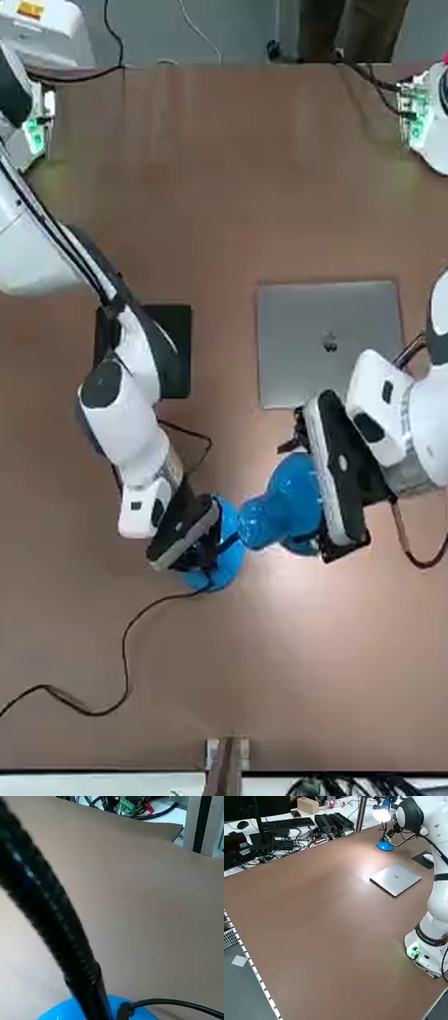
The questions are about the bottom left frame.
side-to-side offset of the black gooseneck stem near (60, 920) from fingertips -> Something like 0.6 centimeters to the left.
Should the gripper go up or down in the onboard camera view so it's aimed squarely at the black gooseneck stem near (60, 920)? -> Move up in the image.
Along the viewing direction, how far away is the black gooseneck stem near (60, 920)? -> The black gooseneck stem near (60, 920) sits about 5.3 centimeters away.
